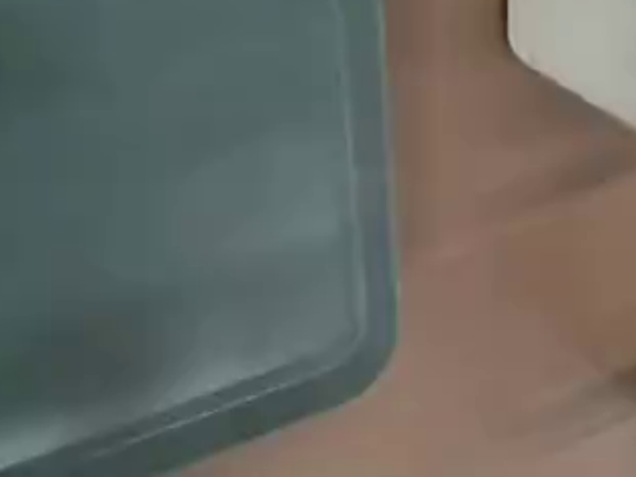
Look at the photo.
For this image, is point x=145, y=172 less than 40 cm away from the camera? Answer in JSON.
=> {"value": true}
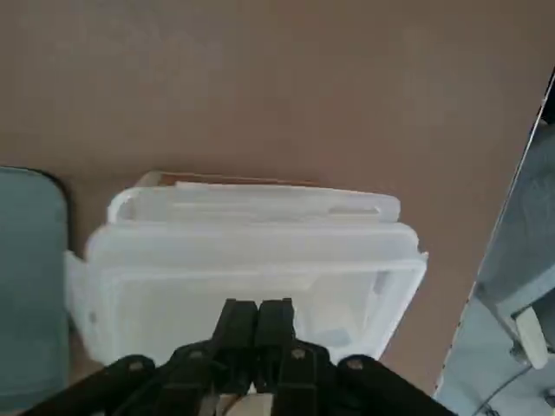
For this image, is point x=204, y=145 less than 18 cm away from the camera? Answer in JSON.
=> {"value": false}
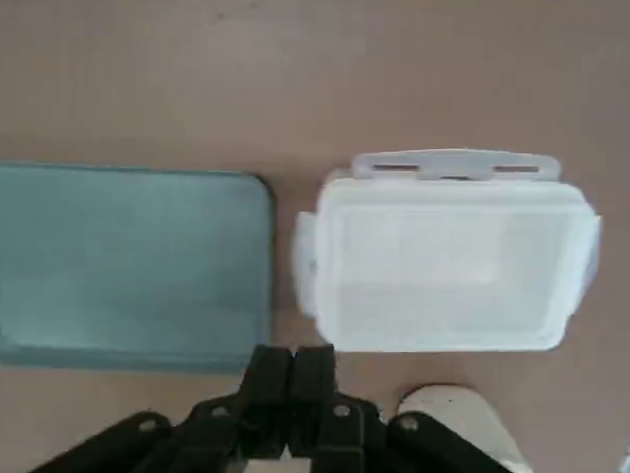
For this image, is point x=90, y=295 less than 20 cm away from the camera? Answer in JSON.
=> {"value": false}
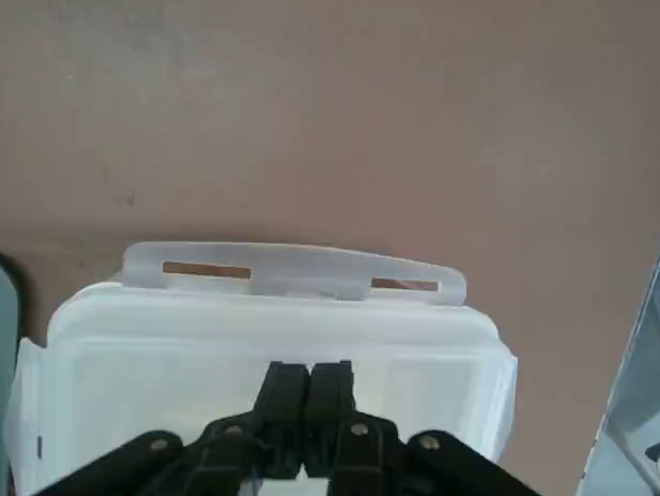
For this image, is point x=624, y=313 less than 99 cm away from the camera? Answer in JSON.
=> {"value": true}
